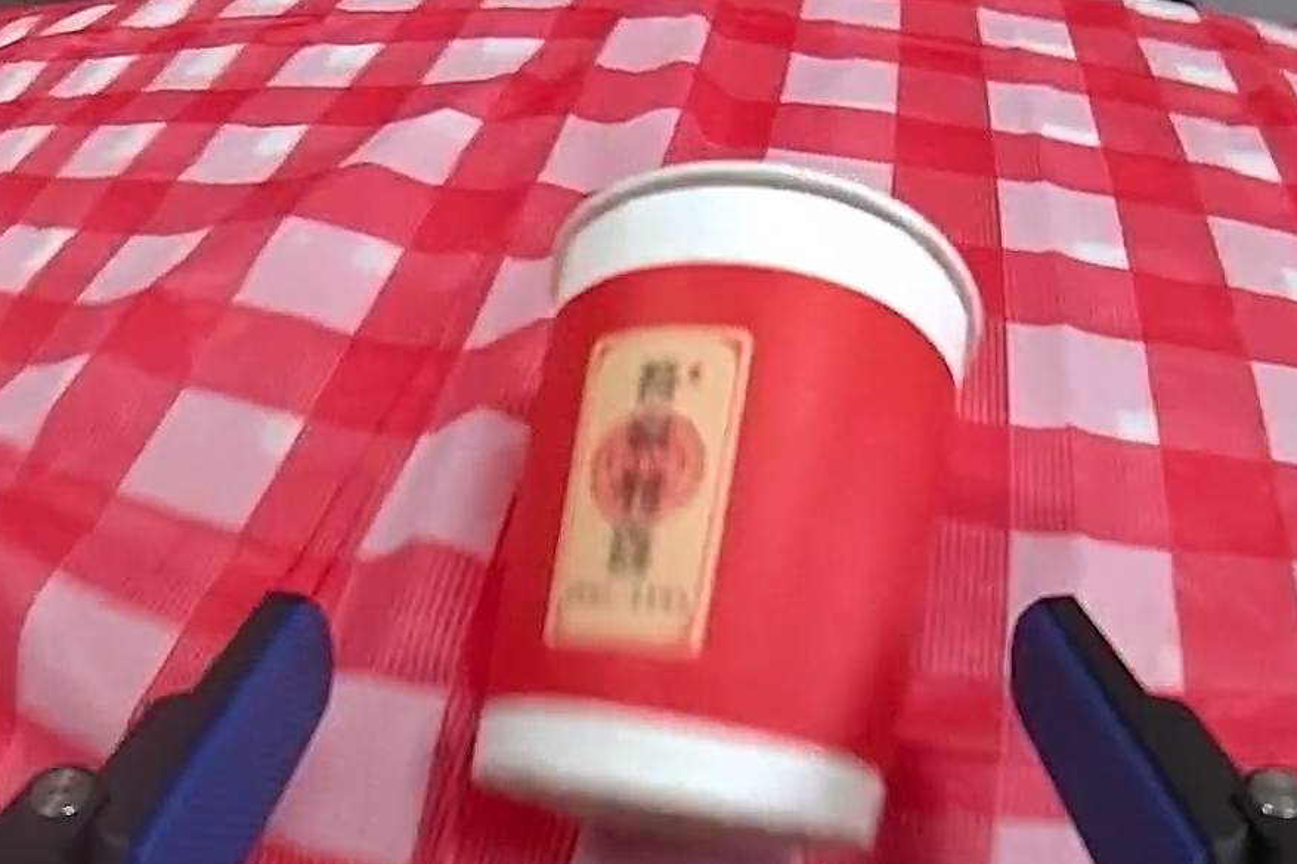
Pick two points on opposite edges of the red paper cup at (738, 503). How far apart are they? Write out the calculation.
True size: about 5.6 cm
Edge pixels: (523, 460), (933, 543)
Size in the image = sqrt((933 - 523)^2 + (543 - 460)^2) = 418 px
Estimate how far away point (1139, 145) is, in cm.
24.8
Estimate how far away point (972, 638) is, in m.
0.15
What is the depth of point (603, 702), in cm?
9.7
